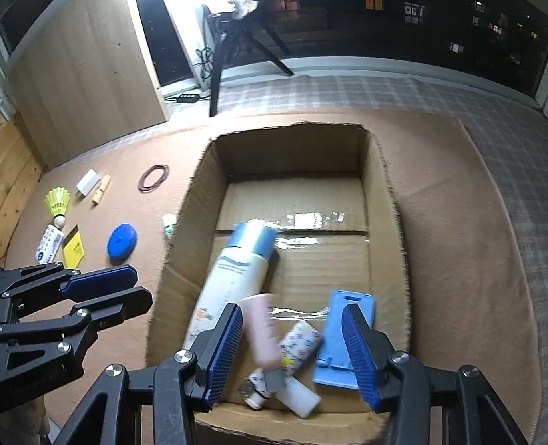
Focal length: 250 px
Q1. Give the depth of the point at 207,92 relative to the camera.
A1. 47.8 centimeters

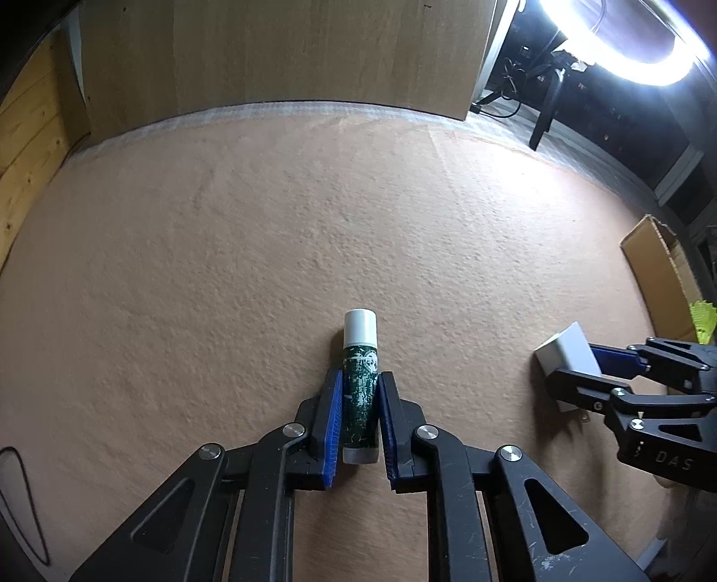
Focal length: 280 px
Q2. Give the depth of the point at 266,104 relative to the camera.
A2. 23.3 centimeters

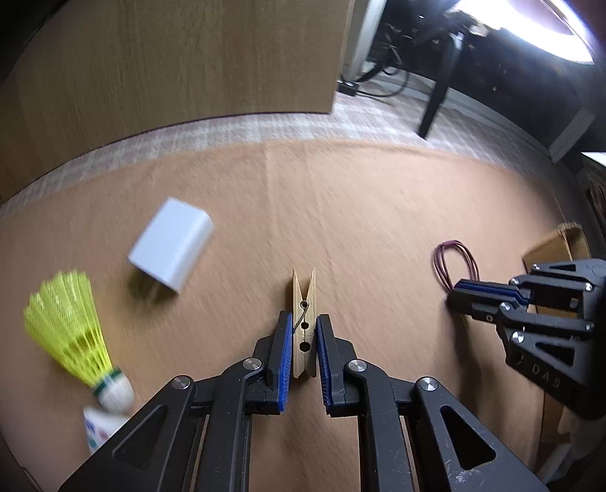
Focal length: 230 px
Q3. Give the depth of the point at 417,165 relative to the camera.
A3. 19.7 centimeters

